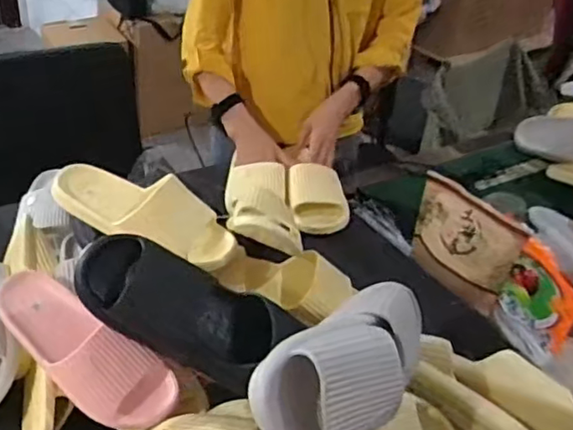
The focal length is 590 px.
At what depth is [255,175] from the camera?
1.11 m

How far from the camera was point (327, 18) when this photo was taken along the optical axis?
1.19 m

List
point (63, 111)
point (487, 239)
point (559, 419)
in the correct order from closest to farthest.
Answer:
1. point (559, 419)
2. point (487, 239)
3. point (63, 111)

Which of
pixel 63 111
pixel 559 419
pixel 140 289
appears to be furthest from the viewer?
pixel 63 111

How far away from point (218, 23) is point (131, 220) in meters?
0.61

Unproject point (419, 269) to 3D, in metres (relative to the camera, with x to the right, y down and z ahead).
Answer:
(0.215, 0.096, 1.102)

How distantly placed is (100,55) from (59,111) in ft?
0.53

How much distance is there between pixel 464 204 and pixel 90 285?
0.63m

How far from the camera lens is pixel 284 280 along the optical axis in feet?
2.81

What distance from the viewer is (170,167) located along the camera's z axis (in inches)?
56.66

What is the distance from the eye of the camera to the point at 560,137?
147.1 centimetres

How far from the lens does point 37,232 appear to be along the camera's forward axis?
834mm

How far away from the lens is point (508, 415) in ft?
2.40

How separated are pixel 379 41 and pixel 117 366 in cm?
94.9

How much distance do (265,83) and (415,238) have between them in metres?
0.43

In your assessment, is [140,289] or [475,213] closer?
[140,289]

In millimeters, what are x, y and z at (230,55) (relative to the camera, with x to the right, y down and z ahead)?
(-124, -327, 1236)

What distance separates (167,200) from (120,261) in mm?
182

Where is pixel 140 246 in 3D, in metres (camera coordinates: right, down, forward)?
(-0.158, 0.033, 0.618)

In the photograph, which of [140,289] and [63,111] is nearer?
[140,289]

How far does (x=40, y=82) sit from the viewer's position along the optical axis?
128.8cm

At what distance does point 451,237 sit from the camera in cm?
103.3

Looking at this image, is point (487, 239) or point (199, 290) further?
point (487, 239)
